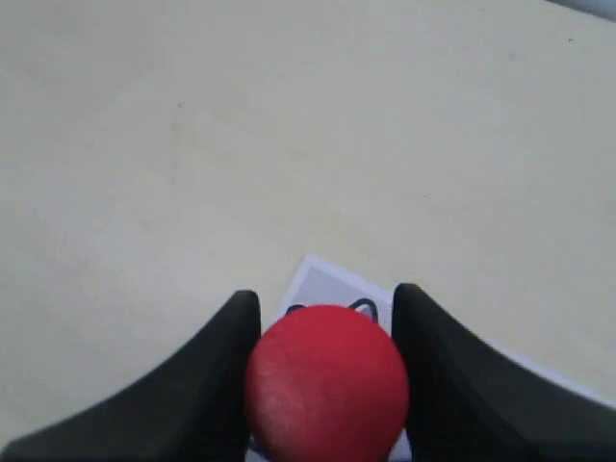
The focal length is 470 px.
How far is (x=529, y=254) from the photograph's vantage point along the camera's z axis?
189 mm

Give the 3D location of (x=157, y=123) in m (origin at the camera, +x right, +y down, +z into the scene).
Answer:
(-0.072, -0.043, 0.229)

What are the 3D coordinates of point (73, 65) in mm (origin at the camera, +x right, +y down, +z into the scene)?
(-121, -76, 249)

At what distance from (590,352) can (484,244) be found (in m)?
0.052

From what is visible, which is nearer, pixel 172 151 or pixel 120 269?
pixel 120 269

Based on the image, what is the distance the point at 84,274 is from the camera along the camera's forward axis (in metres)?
0.194

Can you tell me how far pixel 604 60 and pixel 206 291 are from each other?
0.218 metres

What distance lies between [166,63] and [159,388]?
8.21 inches

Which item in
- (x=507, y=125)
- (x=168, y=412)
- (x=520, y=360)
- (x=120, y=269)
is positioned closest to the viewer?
(x=168, y=412)

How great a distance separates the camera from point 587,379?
0.167 meters

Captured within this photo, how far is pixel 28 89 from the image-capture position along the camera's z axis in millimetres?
243

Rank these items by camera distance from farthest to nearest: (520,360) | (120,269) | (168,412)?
(120,269) > (520,360) > (168,412)

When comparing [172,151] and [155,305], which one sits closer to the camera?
[155,305]

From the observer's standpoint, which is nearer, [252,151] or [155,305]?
[155,305]

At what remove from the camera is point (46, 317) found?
186 mm

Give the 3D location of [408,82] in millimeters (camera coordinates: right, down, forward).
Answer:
(50, -64, 233)

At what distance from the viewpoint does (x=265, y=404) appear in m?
0.097

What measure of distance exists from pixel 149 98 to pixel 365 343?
0.596 feet

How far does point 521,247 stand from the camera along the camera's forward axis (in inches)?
7.50

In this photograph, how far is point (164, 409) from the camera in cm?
6.6

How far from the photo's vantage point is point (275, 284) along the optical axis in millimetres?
188

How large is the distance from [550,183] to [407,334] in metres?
0.135

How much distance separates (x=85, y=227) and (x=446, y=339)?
0.553 feet
